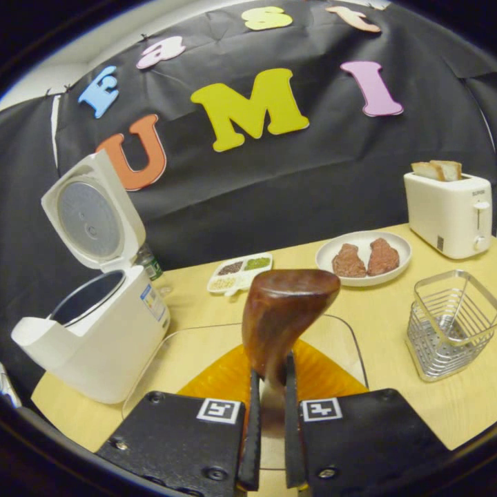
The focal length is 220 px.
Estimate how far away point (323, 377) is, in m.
0.093
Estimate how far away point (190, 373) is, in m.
0.280
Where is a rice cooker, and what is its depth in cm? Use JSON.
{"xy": [99, 338], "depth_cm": 20.9}
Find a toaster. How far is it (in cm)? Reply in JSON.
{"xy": [450, 203], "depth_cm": 28.8}
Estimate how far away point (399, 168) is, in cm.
64.8
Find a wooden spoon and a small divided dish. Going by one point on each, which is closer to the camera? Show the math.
Wooden spoon: pixel (282, 314), depth ≈ 8.0 cm
Small divided dish: pixel (239, 273), depth ≈ 56.9 cm
Compare the depths: 8.0 < 56.9
Closer: wooden spoon
